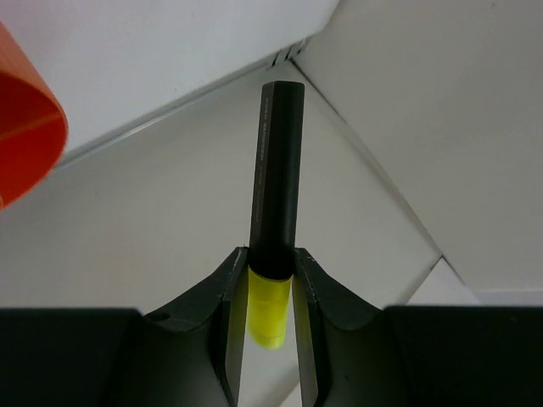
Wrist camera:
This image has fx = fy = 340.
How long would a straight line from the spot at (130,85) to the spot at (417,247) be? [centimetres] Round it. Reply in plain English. The spot at (130,85) and the spot at (417,247) sit about 54 centimetres from each other.
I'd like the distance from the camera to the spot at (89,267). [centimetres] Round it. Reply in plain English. The estimated depth of the spot at (89,267) from the camera is 48 centimetres.
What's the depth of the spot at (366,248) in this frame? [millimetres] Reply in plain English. The spot at (366,248) is at a depth of 588 millimetres.
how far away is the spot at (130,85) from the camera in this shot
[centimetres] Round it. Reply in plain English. The spot at (130,85) is at a depth of 35 centimetres.
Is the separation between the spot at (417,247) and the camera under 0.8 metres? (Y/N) Y
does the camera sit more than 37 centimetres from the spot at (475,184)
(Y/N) Y
